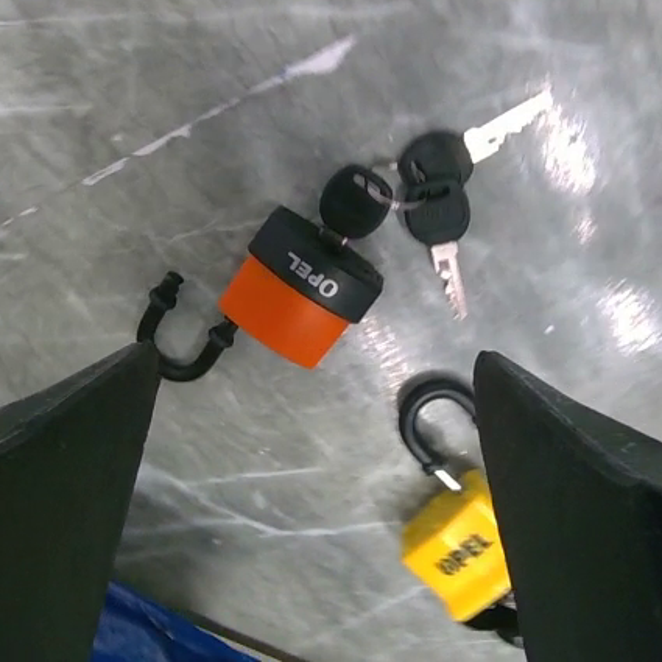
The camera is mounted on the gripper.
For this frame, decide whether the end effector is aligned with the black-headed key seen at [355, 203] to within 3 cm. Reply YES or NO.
YES.
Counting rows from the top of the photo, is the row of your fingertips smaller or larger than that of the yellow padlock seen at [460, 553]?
Smaller.
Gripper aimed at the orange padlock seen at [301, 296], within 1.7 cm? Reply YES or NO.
NO.
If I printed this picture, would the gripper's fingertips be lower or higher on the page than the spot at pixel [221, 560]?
Higher.
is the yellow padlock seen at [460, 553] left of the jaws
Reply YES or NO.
NO.
